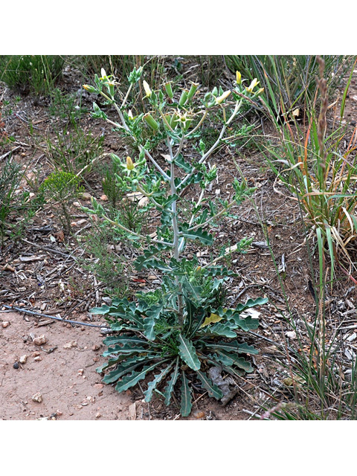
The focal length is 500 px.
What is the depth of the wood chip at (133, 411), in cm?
254.7
